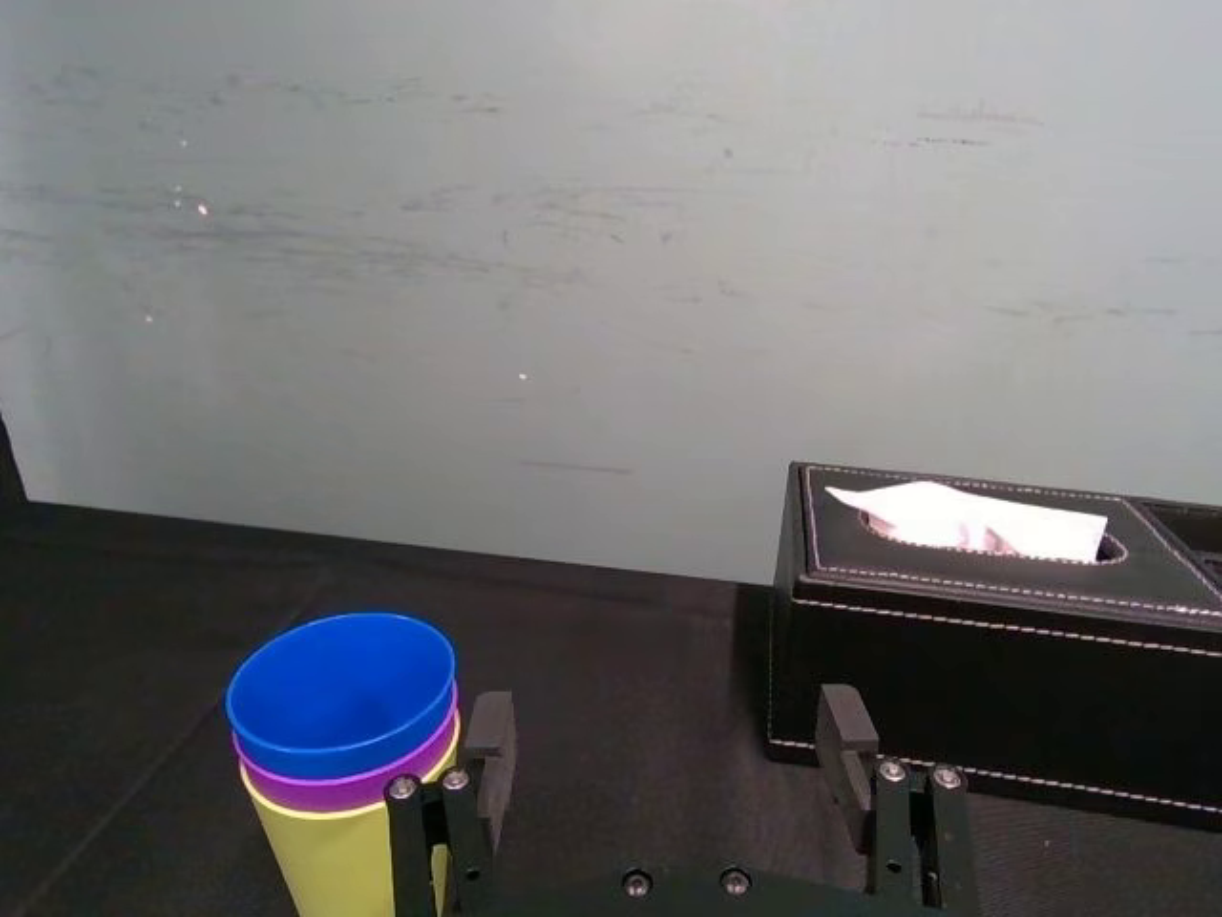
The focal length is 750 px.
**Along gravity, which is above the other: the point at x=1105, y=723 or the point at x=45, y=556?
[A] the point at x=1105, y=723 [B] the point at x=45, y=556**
[A]

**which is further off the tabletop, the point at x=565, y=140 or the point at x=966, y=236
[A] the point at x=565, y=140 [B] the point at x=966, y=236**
[A]

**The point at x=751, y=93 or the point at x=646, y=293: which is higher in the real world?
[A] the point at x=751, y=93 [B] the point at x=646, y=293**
[A]

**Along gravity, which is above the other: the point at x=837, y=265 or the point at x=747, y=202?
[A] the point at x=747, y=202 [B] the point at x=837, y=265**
[A]

